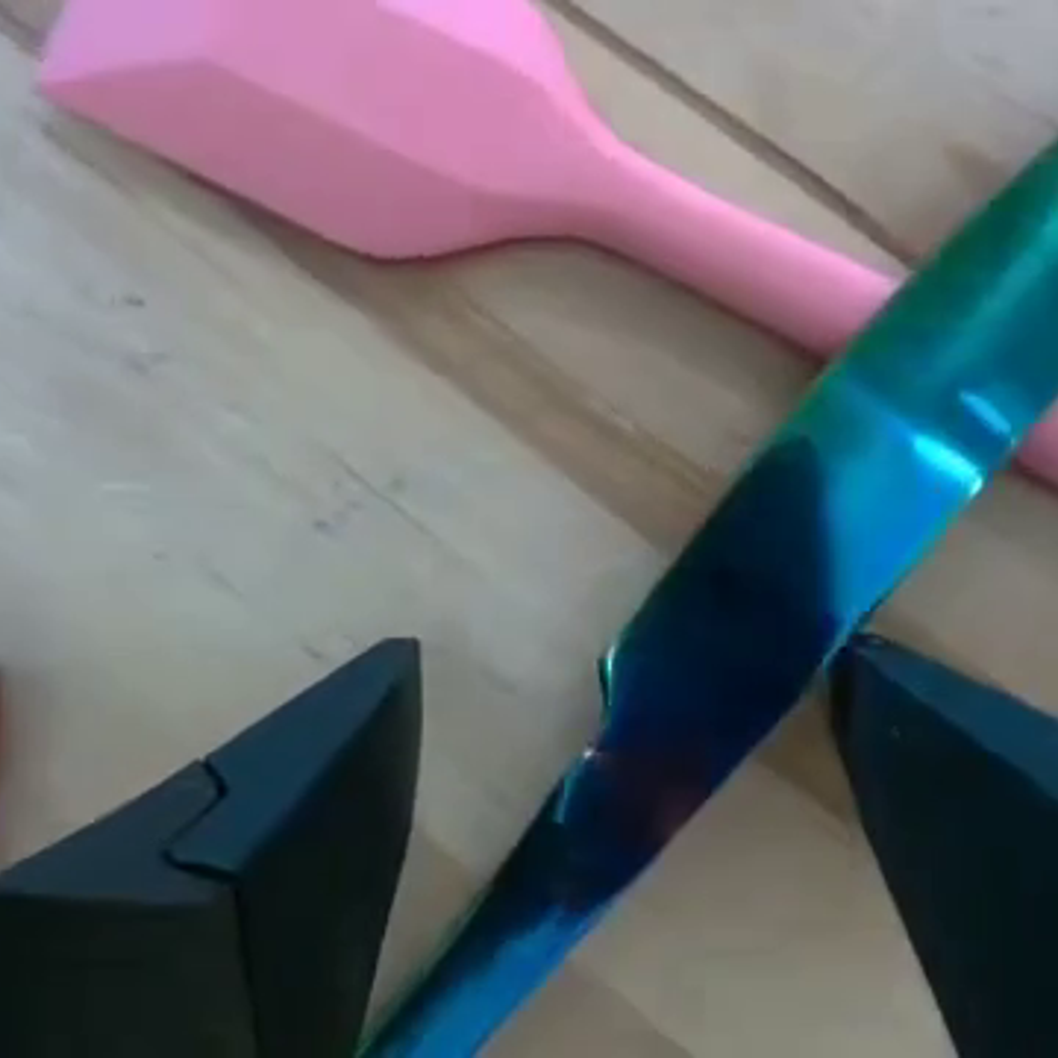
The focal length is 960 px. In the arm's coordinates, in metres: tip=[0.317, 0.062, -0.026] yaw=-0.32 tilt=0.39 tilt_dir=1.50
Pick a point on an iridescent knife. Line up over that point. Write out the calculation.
Iridescent knife: at (800, 559)
Where the gripper would land: (651, 685)
Gap right in the picture: about 0.014 m
Gap up in the picture: about 0.015 m
Picture right, in the arm's axes = (cos(yaw), sin(yaw)) = (cos(-0.32), sin(-0.32)) = (0.949, -0.315)
Picture up, in the arm's axes = (-sin(yaw), cos(yaw)) = (0.315, 0.949)
Move = gap right * picture right + gap up * picture up = 0.014 * (0.949, -0.315) + 0.015 * (0.315, 0.949) = (0.018, 0.010) m
Target = tip + move = (0.317, 0.062) + (0.018, 0.010) = (0.335, 0.072) m
Length of the move = sqrt(0.018^2 + 0.010^2) = 0.021 m
Already lined up (within 0.02 m)? 0.021 >= 0.02, so no
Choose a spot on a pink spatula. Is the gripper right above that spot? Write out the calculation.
Pink spatula: at (389, 107)
Where the gripper would land: (651, 685)
Gap right in the picture: about -0.025 m
Gap up in the picture: about 0.059 m
Picture right, in the arm's axes = (cos(yaw), sin(yaw)) = (cos(-0.32), sin(-0.32)) = (0.949, -0.315)
Picture up, in the arm's axes = (-sin(yaw), cos(yaw)) = (0.315, 0.949)
Move = gap right * picture right + gap up * picture up = -0.025 * (0.949, -0.315) + 0.059 * (0.315, 0.949) = (-0.005, 0.064) m
Target = tip + move = (0.317, 0.062) + (-0.005, 0.064) = (0.312, 0.126) m
Length of the move = sqrt((-0.005)^2 + 0.064^2) = 0.064 m
Lined up (within 0.02 m)? 0.064 >= 0.02, so no
